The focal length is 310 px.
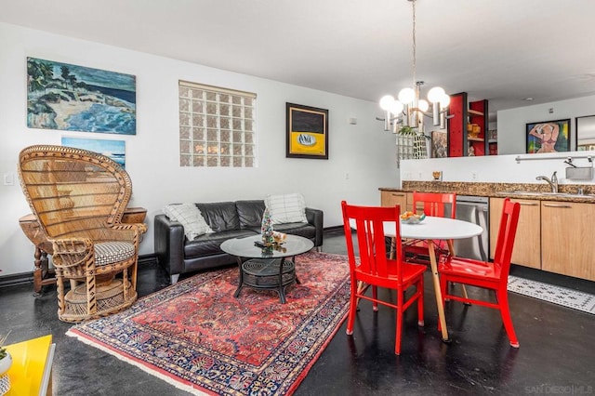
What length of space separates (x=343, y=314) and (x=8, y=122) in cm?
375

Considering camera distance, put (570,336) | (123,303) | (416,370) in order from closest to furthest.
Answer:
(416,370), (570,336), (123,303)

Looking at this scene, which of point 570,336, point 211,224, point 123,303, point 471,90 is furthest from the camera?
point 471,90

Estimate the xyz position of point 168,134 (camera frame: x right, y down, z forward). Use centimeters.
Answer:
(-169, -83, 404)

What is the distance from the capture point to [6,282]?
10.3 ft

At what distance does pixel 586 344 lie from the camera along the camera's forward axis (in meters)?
2.01

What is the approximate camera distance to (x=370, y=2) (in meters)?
2.67

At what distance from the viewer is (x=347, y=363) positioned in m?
1.83

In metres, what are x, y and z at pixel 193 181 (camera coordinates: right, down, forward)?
(-1.44, -0.23, 4.30)

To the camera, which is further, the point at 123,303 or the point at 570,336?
the point at 123,303

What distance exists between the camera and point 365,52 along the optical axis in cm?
377

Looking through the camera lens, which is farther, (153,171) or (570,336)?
(153,171)

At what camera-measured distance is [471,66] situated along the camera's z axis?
4.21 metres

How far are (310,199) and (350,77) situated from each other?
2127mm

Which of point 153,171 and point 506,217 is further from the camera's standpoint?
point 153,171

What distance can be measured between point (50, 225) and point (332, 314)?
8.21 feet

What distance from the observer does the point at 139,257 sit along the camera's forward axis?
3854 mm

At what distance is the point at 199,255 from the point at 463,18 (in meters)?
3.52

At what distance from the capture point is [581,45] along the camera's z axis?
139 inches

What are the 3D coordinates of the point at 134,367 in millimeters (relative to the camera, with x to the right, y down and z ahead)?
(-946, 983, 1790)

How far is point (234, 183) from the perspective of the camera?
4.68 m

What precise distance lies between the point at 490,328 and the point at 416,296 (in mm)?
605

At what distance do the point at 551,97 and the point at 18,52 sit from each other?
8.10 m
